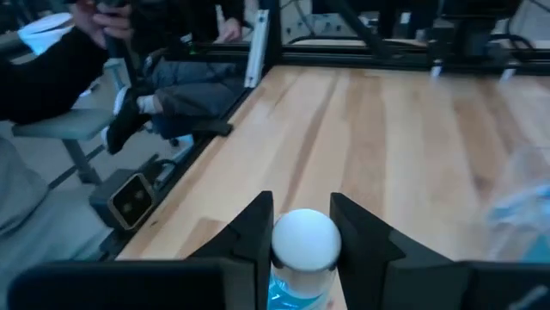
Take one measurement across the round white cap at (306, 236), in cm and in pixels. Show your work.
Physical size ≈ 1.9 cm
Edges: (306, 209), (306, 271)
Size in the image = 271 - 209 = 62 px
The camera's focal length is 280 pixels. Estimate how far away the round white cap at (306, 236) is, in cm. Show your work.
Depth = focal length * physical size / size in the image = 280 * 1.9 / 62 = 8.6 cm
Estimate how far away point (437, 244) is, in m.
0.24
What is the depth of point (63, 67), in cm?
55.9
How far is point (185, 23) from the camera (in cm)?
61.3
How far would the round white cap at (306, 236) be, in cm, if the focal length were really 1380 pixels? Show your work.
Depth = focal length * physical size / size in the image = 1380 * 1.9 / 62 = 42.3 cm
